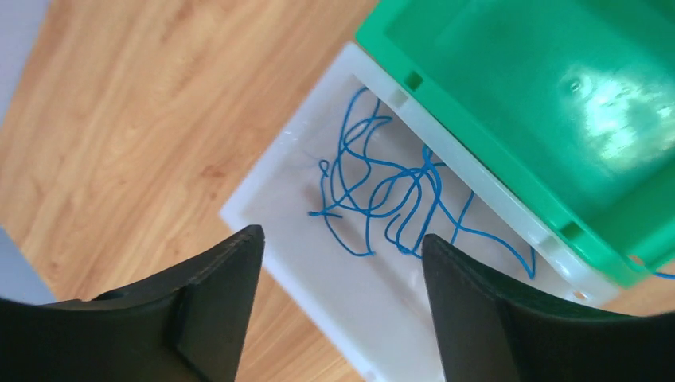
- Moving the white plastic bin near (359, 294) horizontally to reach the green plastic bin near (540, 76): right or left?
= right
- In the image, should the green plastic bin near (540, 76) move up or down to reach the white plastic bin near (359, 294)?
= down
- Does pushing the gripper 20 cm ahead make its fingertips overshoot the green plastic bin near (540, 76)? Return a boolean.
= True
